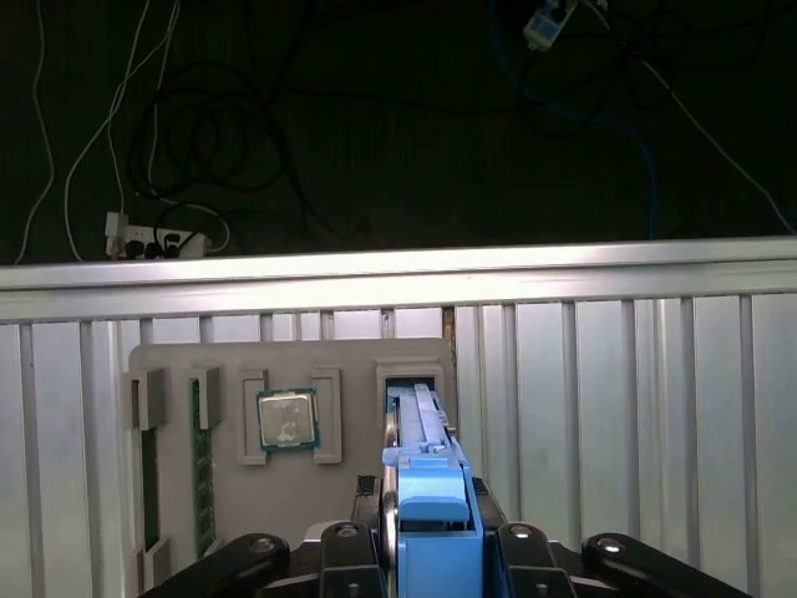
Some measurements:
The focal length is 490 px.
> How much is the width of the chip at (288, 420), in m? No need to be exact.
~0.04 m
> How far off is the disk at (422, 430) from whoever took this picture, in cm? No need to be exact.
~18 cm
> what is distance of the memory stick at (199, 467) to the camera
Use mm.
~297 mm
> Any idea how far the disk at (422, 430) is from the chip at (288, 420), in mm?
~145 mm
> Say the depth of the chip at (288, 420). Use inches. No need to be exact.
~12 in
